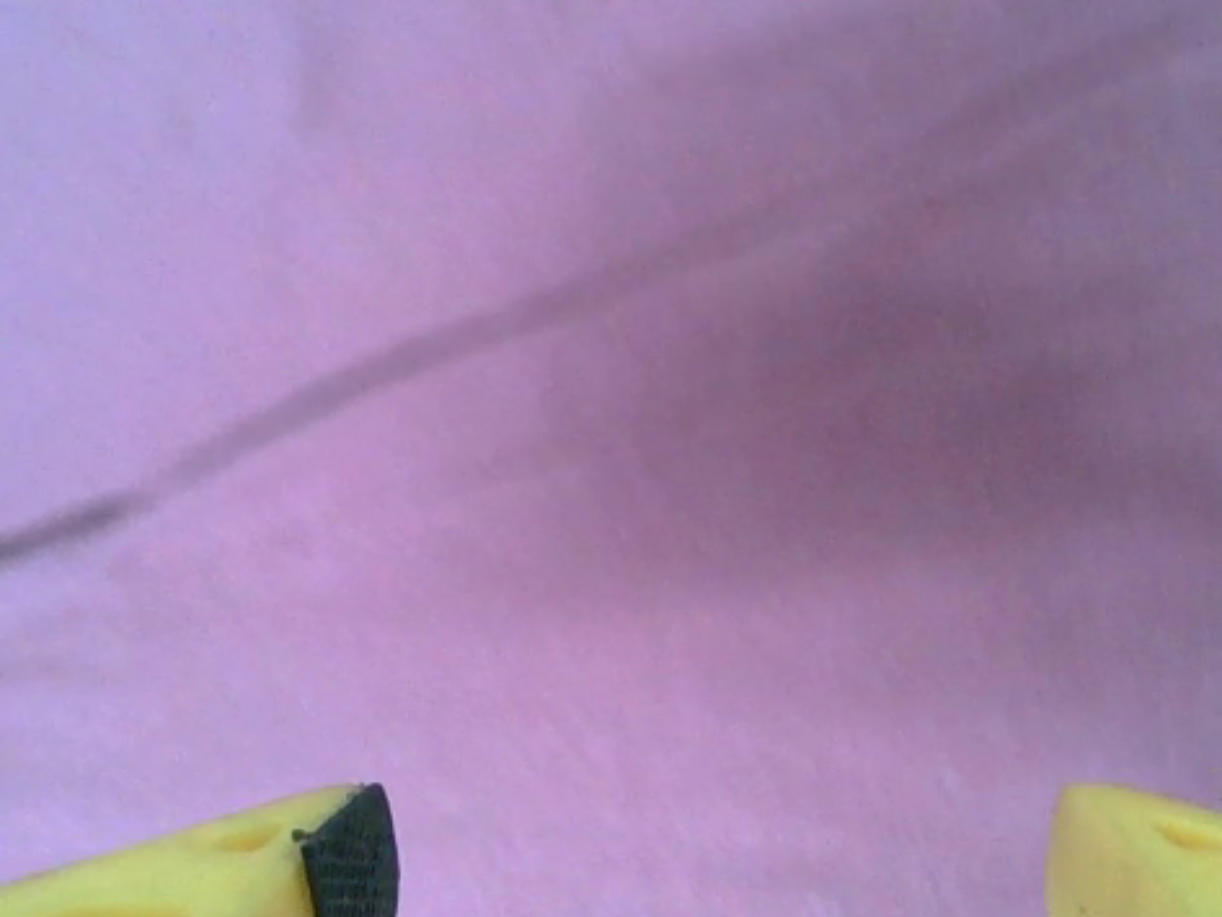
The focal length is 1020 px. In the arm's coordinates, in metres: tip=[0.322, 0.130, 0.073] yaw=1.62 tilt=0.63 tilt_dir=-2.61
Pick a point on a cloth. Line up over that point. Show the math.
Cloth: pixel (933, 401)
Going straight down, the gripper lands at: (854, 725)
Gap right in the picture ≈ 0.013 m
Gap up in the picture ≈ 0.048 m
Picture right, in the arm's axes = (cos(yaw), sin(yaw)) = (cos(1.62), sin(1.62)) = (-0.049, 0.999)
Picture up, in the arm's axes = (-sin(yaw), cos(yaw)) = (-0.999, -0.049)
Move = gap right * picture right + gap up * picture up = 0.013 * (-0.049, 0.999) + 0.048 * (-0.999, -0.049) = (-0.049, 0.011) m
Goal = tip + move = (0.322, 0.130) + (-0.049, 0.011) = (0.273, 0.141) m
Distance to move = sqrt((-0.049)^2 + 0.011^2) = 0.050 m
Lined up already (within 0.02 m)? 0.050 >= 0.02, so no
